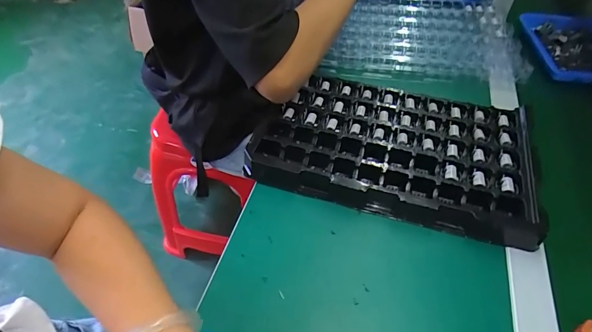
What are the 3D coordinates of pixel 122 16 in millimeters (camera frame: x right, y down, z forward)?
(-872, -752, 1877)

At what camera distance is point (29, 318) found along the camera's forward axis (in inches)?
14.26

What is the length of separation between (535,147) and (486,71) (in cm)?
18.2

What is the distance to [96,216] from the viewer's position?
0.320 m

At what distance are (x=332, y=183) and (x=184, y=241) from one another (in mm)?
742

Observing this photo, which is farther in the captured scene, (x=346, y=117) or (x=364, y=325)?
(x=346, y=117)

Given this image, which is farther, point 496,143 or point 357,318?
point 496,143

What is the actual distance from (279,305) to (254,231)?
0.090 metres

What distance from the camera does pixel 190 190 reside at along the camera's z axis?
1269 millimetres

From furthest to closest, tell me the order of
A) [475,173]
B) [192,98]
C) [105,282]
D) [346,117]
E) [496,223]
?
[192,98]
[346,117]
[475,173]
[496,223]
[105,282]

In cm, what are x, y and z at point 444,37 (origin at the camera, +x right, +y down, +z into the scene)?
(25.5, -22.1, 64.0)

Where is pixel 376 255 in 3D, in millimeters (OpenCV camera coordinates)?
(87, 97, 402)

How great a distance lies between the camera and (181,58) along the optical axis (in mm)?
595

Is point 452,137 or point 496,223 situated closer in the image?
point 496,223

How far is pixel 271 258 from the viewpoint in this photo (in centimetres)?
40.8

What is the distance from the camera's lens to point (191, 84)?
636 millimetres

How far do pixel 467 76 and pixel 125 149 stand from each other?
129.7 centimetres

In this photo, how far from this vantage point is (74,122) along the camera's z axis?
4.898 ft

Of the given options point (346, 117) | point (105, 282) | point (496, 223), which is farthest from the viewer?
point (346, 117)

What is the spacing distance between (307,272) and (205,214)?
0.937 m

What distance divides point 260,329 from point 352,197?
17.5 centimetres

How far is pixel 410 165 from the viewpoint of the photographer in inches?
18.54

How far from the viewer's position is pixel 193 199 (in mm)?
1253
